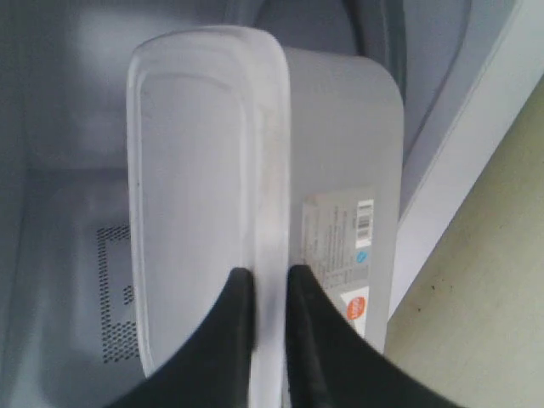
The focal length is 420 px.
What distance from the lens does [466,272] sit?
0.749 feet

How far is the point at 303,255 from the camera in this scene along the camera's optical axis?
0.113 m

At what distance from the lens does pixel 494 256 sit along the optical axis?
212mm

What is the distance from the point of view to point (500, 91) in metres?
0.159

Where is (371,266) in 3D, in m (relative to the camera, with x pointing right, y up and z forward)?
(0.034, -0.027, 0.139)

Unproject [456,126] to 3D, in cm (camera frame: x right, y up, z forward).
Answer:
(7.2, 2.3, 16.4)

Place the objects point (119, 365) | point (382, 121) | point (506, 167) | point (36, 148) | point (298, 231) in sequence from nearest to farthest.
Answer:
point (298, 231), point (382, 121), point (506, 167), point (119, 365), point (36, 148)

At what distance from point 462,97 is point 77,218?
35.2 centimetres

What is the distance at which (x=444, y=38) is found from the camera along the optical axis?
6.65 inches

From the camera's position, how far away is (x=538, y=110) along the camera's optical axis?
0.619 ft

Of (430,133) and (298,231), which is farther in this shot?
(430,133)

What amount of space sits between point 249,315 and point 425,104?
0.426 feet

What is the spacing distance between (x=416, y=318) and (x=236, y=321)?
21.1 centimetres

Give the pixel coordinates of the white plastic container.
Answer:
[200, 162]

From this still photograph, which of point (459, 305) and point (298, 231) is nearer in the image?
point (298, 231)

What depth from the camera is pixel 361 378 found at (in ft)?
0.218

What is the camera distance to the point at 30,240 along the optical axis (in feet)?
1.140
